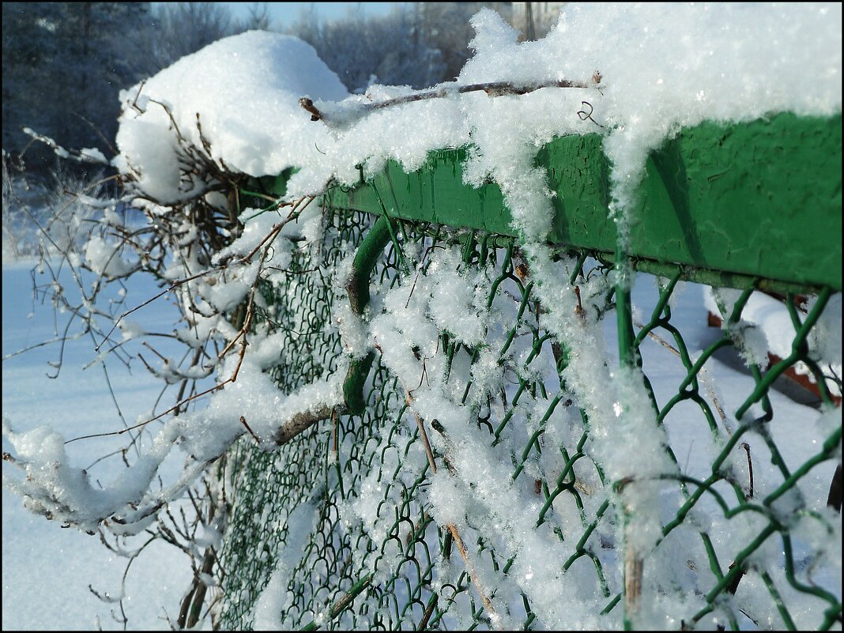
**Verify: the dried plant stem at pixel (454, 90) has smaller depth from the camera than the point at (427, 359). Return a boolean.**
true

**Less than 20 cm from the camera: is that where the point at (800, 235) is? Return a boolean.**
false

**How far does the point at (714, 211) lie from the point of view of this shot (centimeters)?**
roughly 46.0 cm

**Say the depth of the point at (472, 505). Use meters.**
roughly 0.749 m

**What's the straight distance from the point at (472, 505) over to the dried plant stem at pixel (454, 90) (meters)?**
roughly 0.350 m

